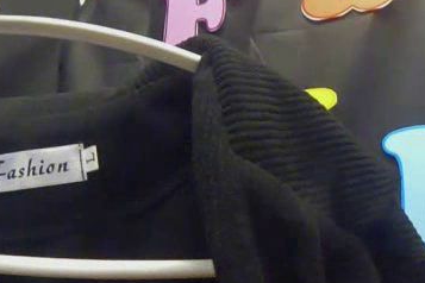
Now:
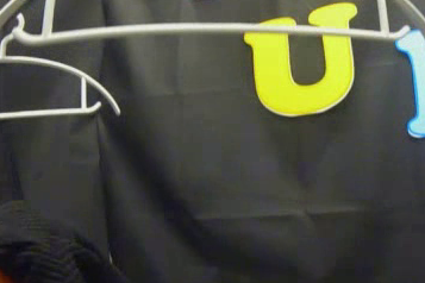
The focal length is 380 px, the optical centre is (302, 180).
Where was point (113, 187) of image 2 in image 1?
hidden
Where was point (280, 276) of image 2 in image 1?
out of view
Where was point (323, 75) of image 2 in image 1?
hidden
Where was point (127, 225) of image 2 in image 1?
out of view
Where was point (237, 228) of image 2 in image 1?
out of view
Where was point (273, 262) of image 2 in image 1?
out of view
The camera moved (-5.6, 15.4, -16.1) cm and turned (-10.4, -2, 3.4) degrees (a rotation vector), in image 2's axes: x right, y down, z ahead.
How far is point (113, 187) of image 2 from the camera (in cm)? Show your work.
Match in image 1: hidden, so can't triangulate
Depth by eye ≈ 101.5 cm
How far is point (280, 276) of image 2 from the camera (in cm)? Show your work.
Match in image 1: out of view, so can't triangulate
Depth by eye ≈ 90.0 cm
